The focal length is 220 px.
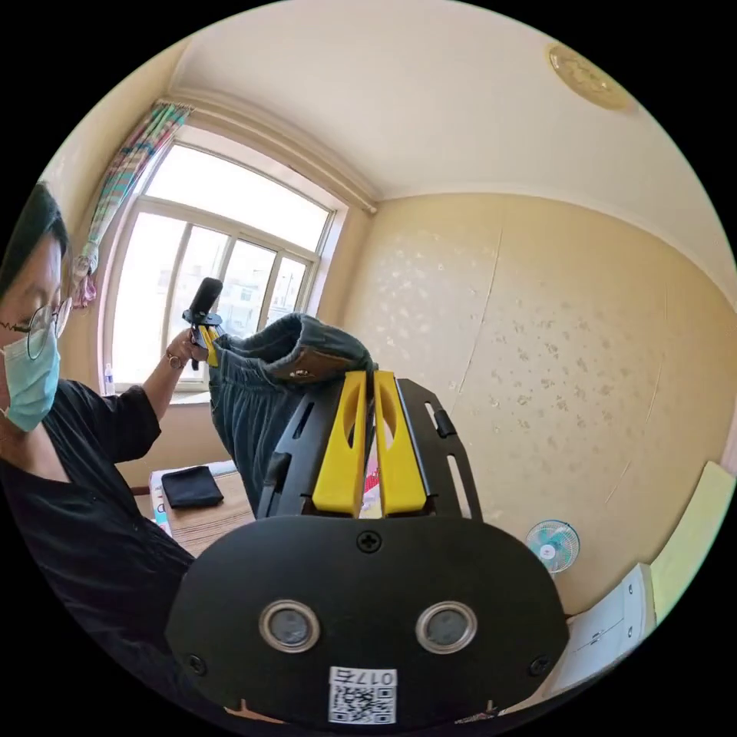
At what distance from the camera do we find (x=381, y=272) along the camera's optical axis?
2001 millimetres

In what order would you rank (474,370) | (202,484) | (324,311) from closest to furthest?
(202,484) → (474,370) → (324,311)

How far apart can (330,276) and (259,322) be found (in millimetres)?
845

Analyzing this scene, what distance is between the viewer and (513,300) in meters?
1.267

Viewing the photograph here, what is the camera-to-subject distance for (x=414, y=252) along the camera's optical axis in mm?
1772

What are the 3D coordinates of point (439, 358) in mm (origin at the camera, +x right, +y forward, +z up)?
(545, 1616, 113)

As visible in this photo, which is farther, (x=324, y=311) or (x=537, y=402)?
(x=324, y=311)

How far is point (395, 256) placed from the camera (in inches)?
74.82

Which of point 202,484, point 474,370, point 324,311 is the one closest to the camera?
point 202,484

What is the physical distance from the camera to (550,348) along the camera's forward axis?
1.112m

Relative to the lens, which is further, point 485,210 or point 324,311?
point 324,311

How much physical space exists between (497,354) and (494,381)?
0.619 ft

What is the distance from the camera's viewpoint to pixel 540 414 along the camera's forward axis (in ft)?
3.731

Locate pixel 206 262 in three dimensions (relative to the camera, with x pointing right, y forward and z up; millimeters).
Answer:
(-1350, 1335, 913)

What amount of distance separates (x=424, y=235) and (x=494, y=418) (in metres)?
1.673

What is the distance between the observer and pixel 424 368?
66.64 inches

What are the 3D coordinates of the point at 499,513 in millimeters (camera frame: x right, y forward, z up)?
(963, 1224, -1031)

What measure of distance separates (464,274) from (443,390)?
0.930 m

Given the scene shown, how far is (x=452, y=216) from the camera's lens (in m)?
1.535

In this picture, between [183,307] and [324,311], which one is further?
[324,311]

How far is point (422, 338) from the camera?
1714 mm

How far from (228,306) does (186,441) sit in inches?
49.09

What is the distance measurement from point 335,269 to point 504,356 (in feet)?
5.799
